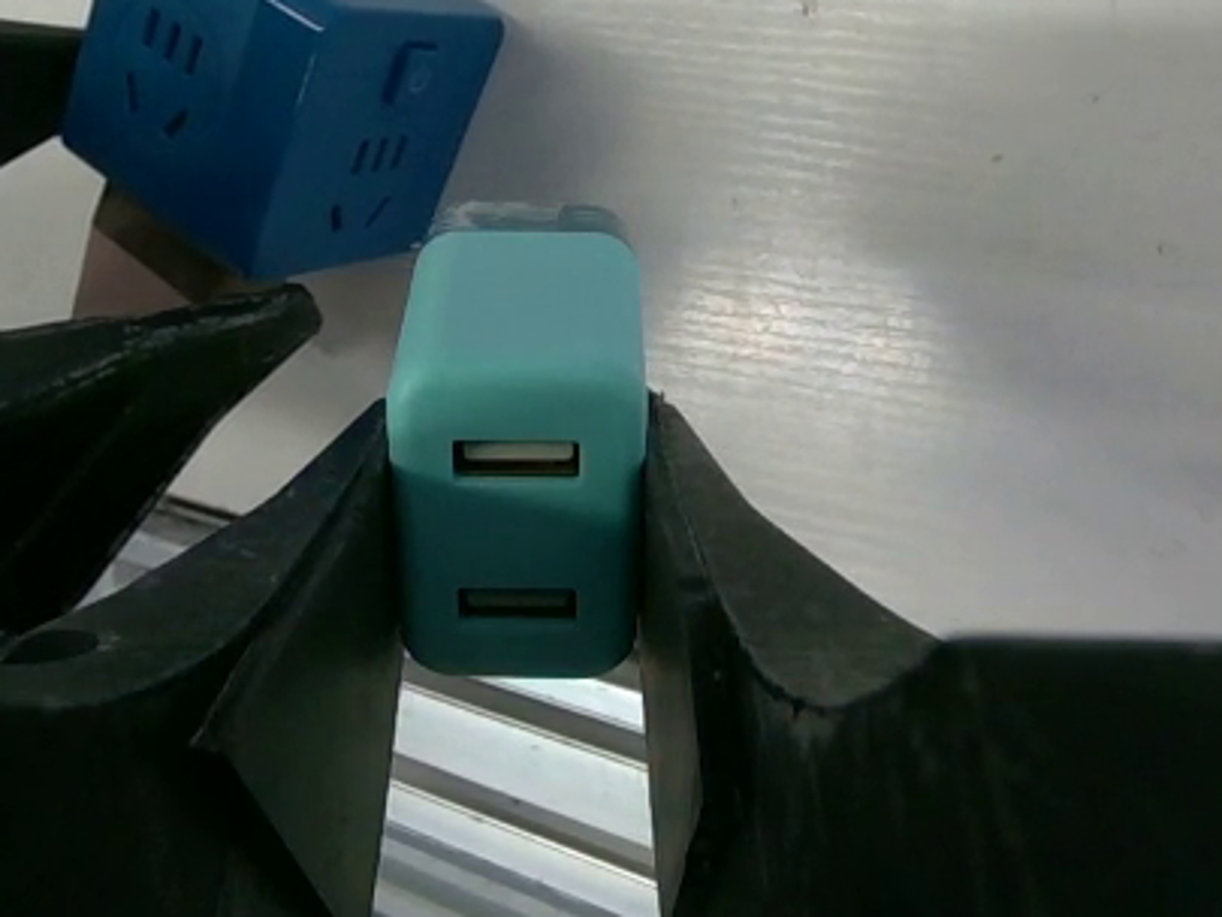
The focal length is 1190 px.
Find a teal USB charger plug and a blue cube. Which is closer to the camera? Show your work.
Teal USB charger plug: pixel (520, 405), depth ≈ 11.5 cm
Blue cube: pixel (279, 73), depth ≈ 21.7 cm
Comparison: 11.5 < 21.7
Closer to the camera: teal USB charger plug
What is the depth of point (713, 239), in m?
0.243
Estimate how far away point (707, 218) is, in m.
0.243
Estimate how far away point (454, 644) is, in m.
0.078
